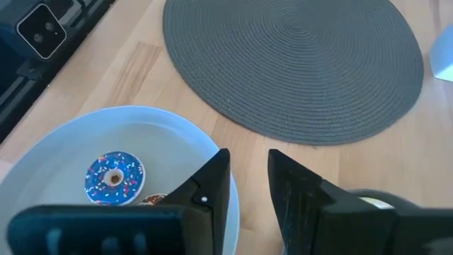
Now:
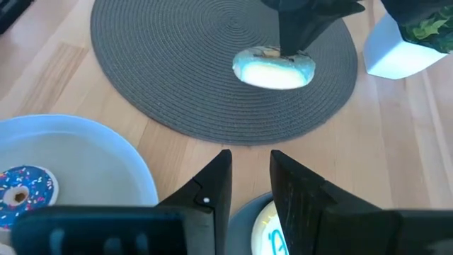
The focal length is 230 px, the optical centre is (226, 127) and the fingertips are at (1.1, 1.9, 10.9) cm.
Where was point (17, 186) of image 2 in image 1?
[114, 169]
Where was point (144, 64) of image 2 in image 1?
[212, 62]
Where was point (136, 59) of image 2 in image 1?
[204, 57]
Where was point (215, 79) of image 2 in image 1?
[280, 79]
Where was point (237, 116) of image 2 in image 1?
[302, 116]
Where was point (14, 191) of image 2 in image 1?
[111, 173]
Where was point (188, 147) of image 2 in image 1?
[257, 144]
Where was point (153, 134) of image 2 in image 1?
[223, 129]
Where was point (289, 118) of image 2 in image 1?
[353, 120]
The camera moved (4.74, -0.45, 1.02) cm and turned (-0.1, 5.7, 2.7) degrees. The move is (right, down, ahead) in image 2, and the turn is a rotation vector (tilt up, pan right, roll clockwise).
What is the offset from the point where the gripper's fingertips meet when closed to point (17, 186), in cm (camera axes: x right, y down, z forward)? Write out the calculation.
In image 1: (114, 169)
Lens distortion: small
Without the rotation = (114, 169) rotated by (0.1, -5.7, -2.7) degrees = (86, 177)
Disparity in x = 86 − 17 = 69 px
Pixels from centre = 86 − 226 = -140 px
Depth = (focal length × move right − pixels from centre × move ahead) ÷ disparity = (230 × 4.74 − (-140) × 1.02) ÷ 69 = (1090.2 − (-142.8)) ÷ 69 = 1233 ÷ 69 = 17.9 cm
Right of the camera ≈ -16.5 cm
Down from the camera ≈ 4.6 cm
From the fingertips = (right, down, depth) − fingertips = (-16.5, 4.6, 17.9) − (1.1, 1.9, 10.9) = (-17.6, 2.7, 7.0) cm
Is that point where the fingertips would close? no
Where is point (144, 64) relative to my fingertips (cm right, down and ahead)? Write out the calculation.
In image 1: (212, 62)
Lens distortion: small
Without the rotation = (212, 62) rotated by (0.1, -5.7, -2.7) degrees = (186, 62)
Disparity in x = 186 − 144 = 42 px
Pixels from centre = 186 − 226 = -40 px
Depth = (focal length × move right − pixels from centre × move ahead) ÷ disparity = (230 × 4.74 − (-40) × 1.02) ÷ 42 = (1090.2 − (-40.8)) ÷ 42 = 1131 ÷ 42 = 26.9 cm
Right of the camera = (x − centre x) × depth ÷ focal length = (144 − 226) × 26.9 ÷ 230 = -9.6 cm
Down from the camera = (y − centre y) × depth ÷ focal length = (64 − 127) × 26.9 ÷ 230 = -7.4 cm
From the fingertips = (right, down, depth) − fingertips = (-9.6, -7.4, 26.9) − (1.1, 1.9, 10.9) = (-10.7, -9.3, 16.0) cm
Is that point where the fingertips would close? no
